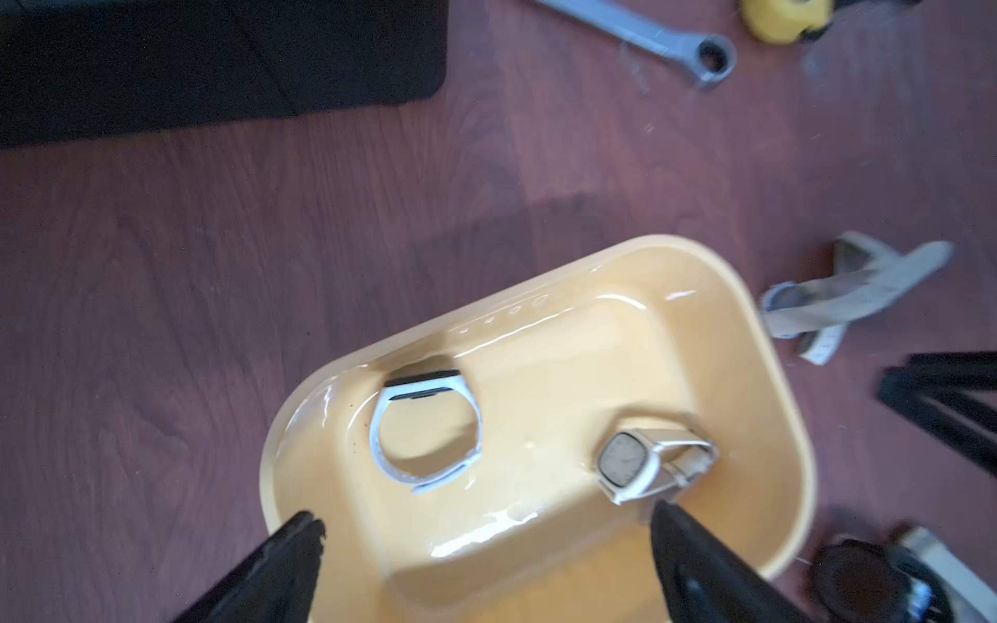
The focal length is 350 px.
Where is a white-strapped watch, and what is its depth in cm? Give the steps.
Location: (420, 386)
Edges: (416, 375), (435, 488)
Span in pixels = √((435 − 416)² + (488 − 375)²) = 115 px
True span ≈ 6.6 cm
Depth = focal length × true span / span in pixels = 350 × 6.6 / 115 = 20.1 cm
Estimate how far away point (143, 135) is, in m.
0.223
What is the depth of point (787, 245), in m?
0.253
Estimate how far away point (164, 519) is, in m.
0.203
